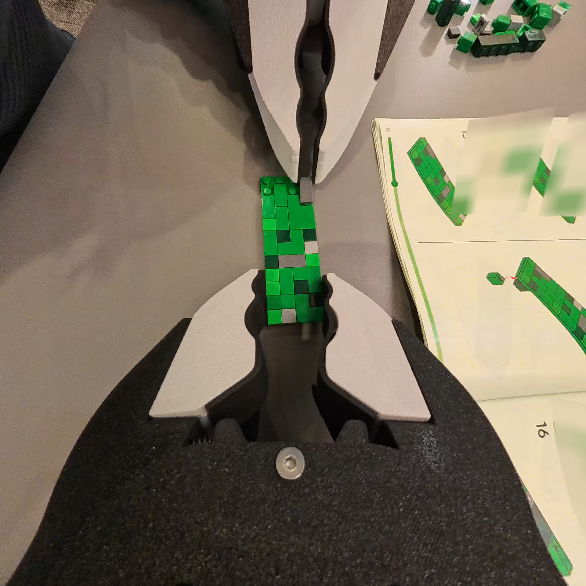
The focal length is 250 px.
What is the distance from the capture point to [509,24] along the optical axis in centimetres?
19.6

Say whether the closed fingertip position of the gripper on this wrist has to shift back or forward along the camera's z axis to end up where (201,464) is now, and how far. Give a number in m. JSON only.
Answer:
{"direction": "back", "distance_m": 0.094}

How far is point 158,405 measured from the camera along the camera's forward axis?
6.4cm

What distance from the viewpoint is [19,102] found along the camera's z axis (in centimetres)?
16.0

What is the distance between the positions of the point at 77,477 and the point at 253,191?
0.503 feet

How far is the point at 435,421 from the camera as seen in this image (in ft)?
0.20

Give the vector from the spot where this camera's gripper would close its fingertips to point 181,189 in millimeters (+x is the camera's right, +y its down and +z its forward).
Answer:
(-73, -57, 16)

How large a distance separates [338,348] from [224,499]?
0.05 metres

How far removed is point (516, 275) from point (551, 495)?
11.5 centimetres

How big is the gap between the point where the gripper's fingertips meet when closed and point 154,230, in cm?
9.1

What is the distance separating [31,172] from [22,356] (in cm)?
11.6

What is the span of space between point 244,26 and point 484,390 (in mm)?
212

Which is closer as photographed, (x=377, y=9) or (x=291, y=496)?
(x=291, y=496)

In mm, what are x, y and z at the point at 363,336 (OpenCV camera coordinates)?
(25, 15, 85)

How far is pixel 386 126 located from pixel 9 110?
0.25m

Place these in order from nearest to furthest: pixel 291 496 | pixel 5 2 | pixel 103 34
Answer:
pixel 291 496 → pixel 5 2 → pixel 103 34

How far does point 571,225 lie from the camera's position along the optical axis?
0.528 ft

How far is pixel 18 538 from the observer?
114 millimetres

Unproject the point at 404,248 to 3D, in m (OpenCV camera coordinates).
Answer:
(0.068, -0.027, 0.150)

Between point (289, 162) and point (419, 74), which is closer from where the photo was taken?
point (289, 162)

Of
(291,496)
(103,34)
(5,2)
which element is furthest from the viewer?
(103,34)

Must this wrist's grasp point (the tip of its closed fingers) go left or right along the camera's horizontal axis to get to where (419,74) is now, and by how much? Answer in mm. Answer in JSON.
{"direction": "right", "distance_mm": 98}

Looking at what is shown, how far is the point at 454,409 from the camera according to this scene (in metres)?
0.06

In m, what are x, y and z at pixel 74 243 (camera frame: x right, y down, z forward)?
(-0.132, -0.030, 0.148)

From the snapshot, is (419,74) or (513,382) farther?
(419,74)

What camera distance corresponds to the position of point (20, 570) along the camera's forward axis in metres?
0.04

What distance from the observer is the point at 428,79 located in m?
0.19
